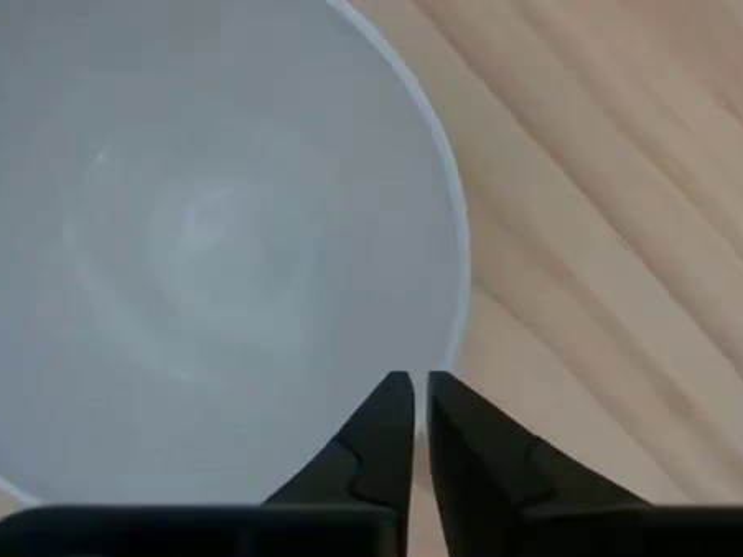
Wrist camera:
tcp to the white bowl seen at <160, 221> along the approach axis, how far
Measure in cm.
The approach-axis offset between the TCP and the white bowl seen at <160, 221> is 9.9 centimeters.

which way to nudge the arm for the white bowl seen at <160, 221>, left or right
In the photo, the white bowl seen at <160, 221> is found to the left of the gripper.

